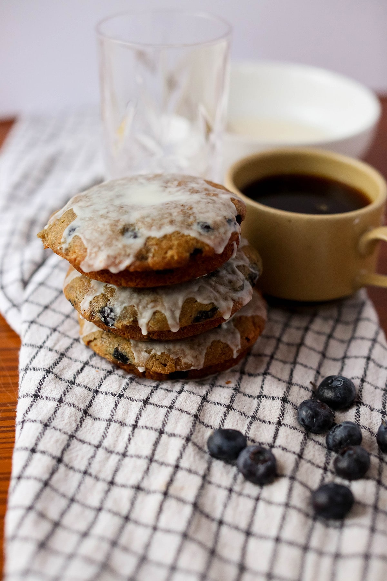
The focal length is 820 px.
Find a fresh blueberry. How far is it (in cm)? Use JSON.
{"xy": [332, 501], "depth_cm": 28.9}
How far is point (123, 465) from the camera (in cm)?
30.4
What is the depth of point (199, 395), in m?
0.332
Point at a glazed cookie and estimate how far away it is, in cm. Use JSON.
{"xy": [147, 229], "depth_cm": 31.2}
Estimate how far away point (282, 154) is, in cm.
41.1
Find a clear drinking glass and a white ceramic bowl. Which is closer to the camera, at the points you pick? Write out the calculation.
Clear drinking glass: pixel (163, 91), depth ≈ 46.0 cm
White ceramic bowl: pixel (296, 110), depth ≈ 54.7 cm
Compare the depths: 46.0 < 54.7
Closer: clear drinking glass
